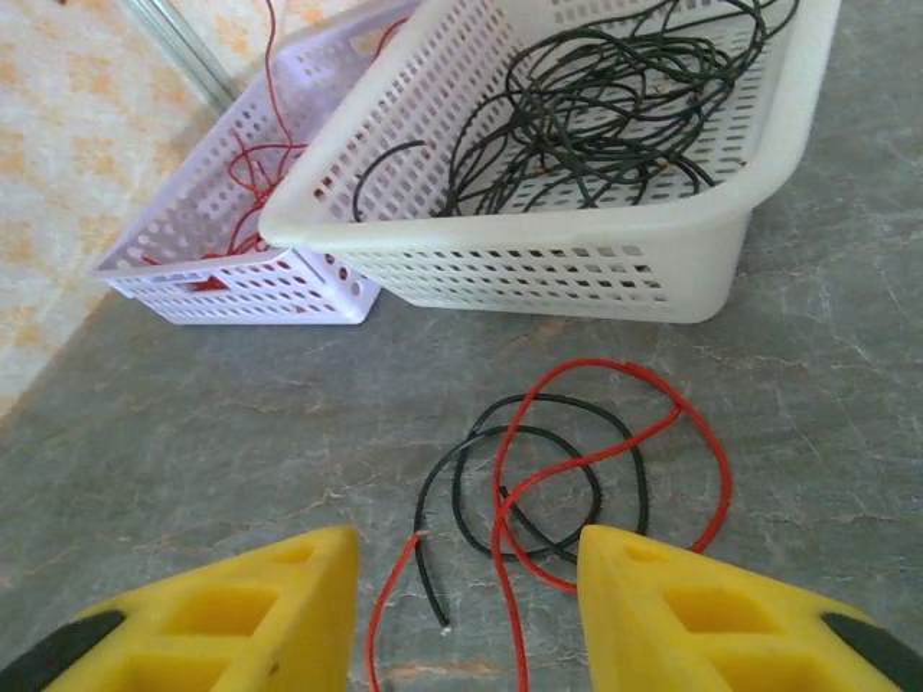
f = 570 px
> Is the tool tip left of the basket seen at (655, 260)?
yes
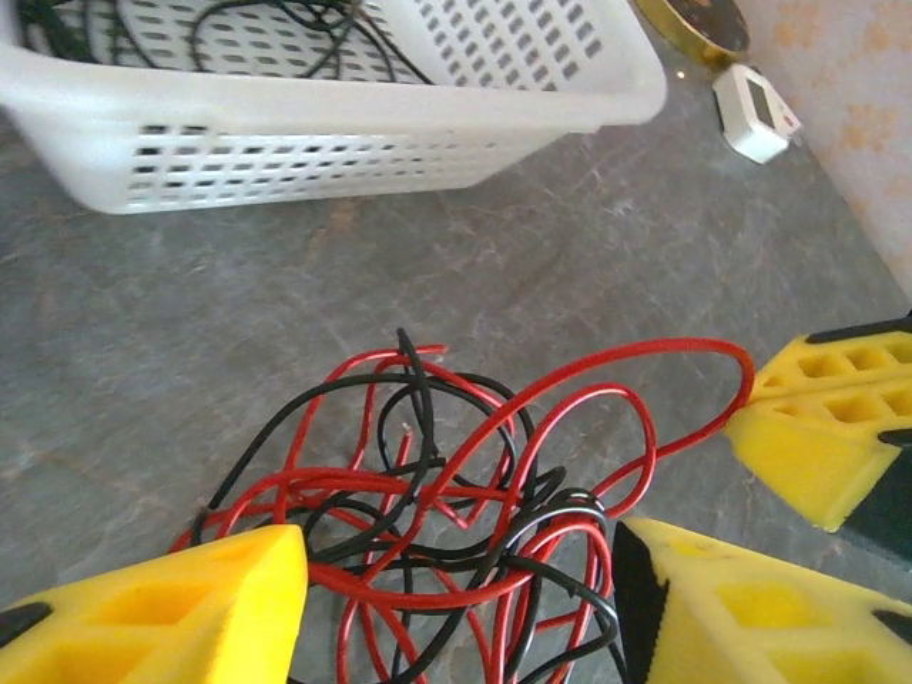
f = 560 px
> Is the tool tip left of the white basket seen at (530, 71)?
yes
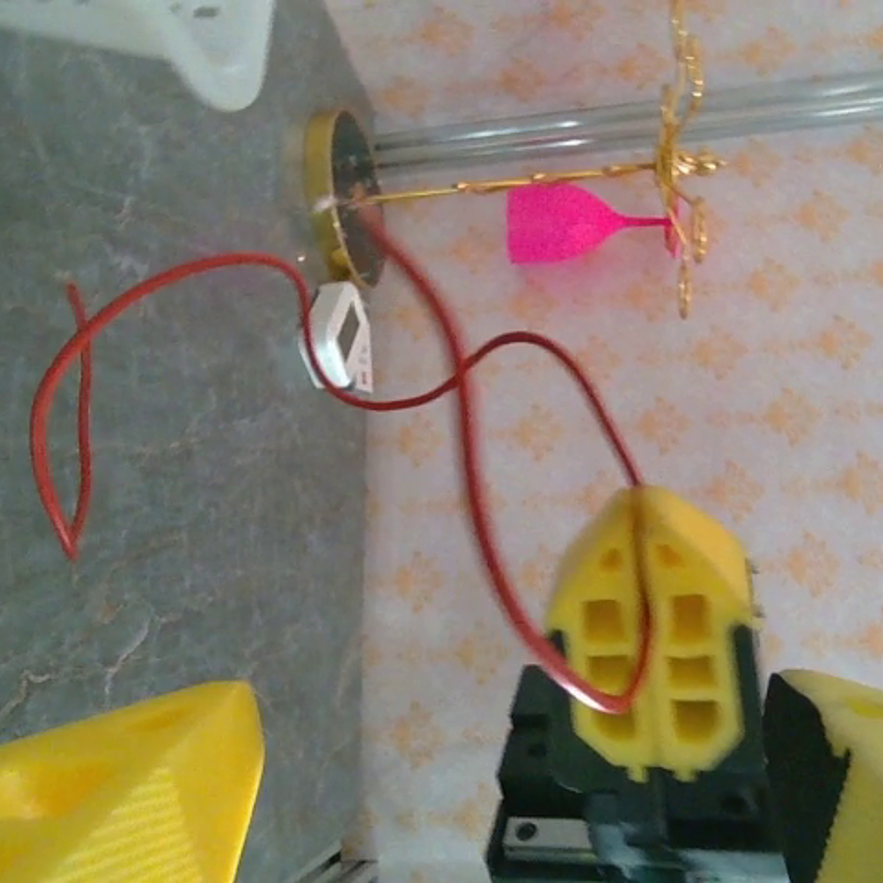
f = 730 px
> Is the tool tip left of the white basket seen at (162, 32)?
no
